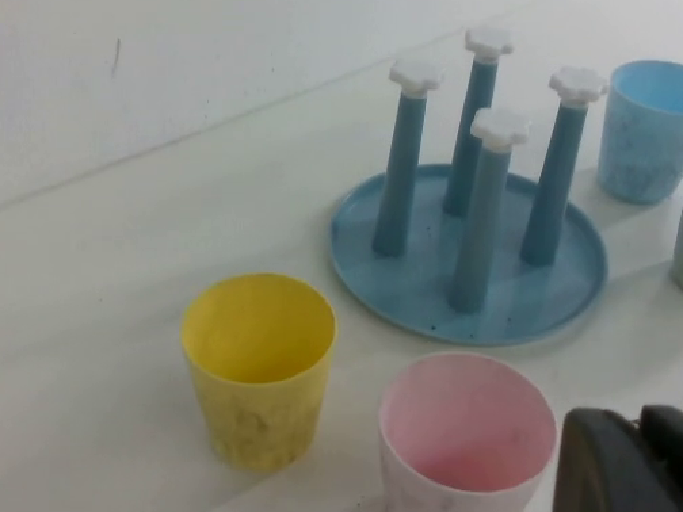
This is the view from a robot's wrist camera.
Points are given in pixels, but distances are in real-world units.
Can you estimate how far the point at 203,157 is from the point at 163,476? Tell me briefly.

I get 31.0 centimeters.

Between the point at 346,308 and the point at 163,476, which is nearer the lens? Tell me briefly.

The point at 163,476 is the nearer one.

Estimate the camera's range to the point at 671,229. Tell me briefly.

It's about 60.7 centimeters away.

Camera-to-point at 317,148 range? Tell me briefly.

About 69.2 centimeters from the camera.

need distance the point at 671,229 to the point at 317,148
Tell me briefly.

Straight line: 28.1 centimeters.

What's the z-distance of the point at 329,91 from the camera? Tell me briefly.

I'd estimate 76.5 centimeters.

